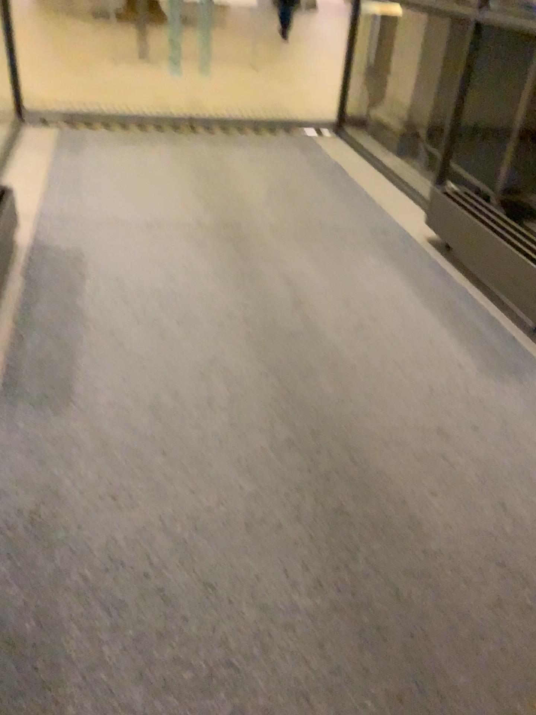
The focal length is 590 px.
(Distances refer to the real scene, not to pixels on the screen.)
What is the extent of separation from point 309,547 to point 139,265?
1.86 m

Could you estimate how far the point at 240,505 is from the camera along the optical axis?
5.70ft

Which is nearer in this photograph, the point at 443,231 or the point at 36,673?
the point at 36,673

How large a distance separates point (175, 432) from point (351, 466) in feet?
1.93

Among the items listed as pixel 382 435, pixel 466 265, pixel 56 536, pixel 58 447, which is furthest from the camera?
pixel 466 265

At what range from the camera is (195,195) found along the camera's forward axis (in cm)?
398

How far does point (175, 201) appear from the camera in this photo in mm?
3855

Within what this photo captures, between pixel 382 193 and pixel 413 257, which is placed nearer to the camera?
pixel 413 257

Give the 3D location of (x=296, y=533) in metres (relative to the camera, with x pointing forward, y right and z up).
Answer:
(1.67, 0.08, -0.52)

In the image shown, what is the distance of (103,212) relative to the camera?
360 centimetres

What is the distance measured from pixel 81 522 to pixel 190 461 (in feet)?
1.24

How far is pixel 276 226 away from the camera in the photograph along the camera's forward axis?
3.62 m

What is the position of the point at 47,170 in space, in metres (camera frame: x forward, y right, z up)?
(4.16, -1.54, 1.26)

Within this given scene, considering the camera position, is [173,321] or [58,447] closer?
[58,447]

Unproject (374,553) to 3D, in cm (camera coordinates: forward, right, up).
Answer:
(163, 29, -56)

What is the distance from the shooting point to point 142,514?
1685 millimetres

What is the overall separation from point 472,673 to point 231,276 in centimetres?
207

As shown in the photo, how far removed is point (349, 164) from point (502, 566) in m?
3.93

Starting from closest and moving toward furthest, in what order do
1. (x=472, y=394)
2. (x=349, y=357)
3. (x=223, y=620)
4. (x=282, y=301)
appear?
(x=223, y=620) → (x=472, y=394) → (x=349, y=357) → (x=282, y=301)

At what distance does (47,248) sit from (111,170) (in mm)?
1413

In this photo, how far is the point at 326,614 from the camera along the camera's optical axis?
4.82 feet

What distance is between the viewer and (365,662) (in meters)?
1.37

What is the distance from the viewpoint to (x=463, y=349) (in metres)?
2.55
